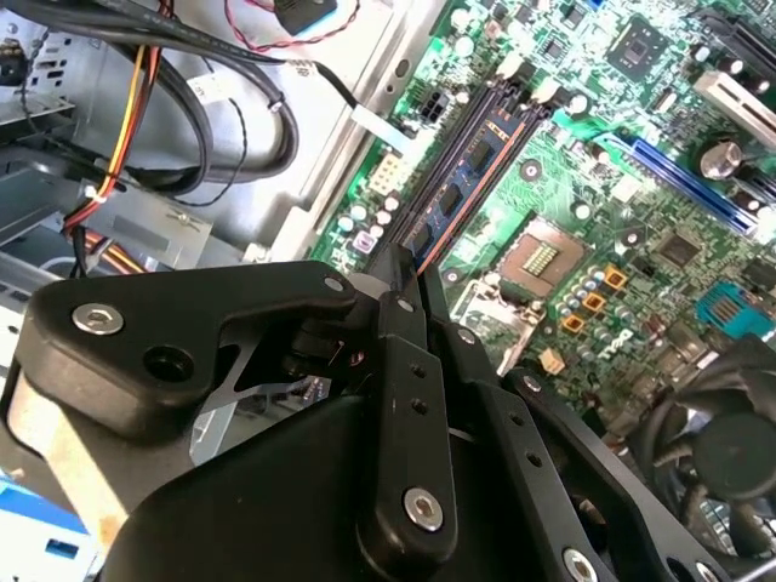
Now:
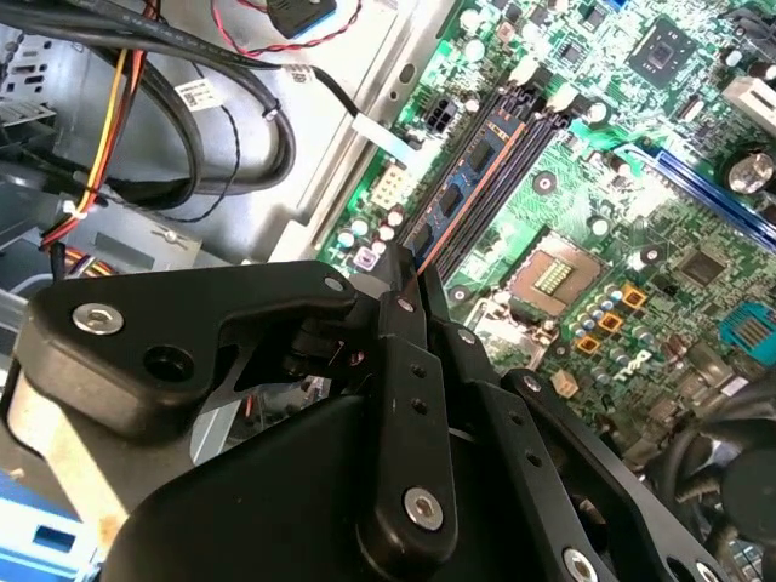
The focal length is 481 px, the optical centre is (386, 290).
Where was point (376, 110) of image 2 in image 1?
[374, 102]
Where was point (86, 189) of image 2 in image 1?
[107, 175]
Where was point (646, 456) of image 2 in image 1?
[628, 428]
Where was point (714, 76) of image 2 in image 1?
[685, 71]
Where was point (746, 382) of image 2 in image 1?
[717, 355]
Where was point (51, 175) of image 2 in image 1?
[73, 162]
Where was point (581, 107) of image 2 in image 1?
[563, 99]
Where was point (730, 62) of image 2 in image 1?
[699, 57]
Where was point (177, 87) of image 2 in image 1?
[189, 81]
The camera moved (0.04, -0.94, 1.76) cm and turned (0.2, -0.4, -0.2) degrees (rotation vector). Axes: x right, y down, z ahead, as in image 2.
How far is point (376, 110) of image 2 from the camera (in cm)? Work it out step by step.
Match in image 1: (374, 102)
Lens distortion: small
Corrected for the turn = (374, 102) rotated by (-0.2, 0.4, 0.2) degrees = (378, 104)
Disparity in y = 104 − 110 = -6 px, too small to triangulate
Depth ≈ 23.5 cm
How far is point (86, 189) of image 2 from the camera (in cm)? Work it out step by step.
Match in image 1: (107, 175)
Lens distortion: small
Corrected for the turn = (107, 175) rotated by (-0.2, 0.4, 0.2) degrees = (112, 176)
Disparity in x = 112 − 86 = 26 px
Pixels from centre = 112 − 386 = -274 px
Depth = (focal length × move right − pixels from centre × move ahead) / disparity = (481 × 0.04 − (-274) × 1.76) / 26 = (19.24 − (-482.24)) / 26 = 501.48 / 26 = 19.3 cm
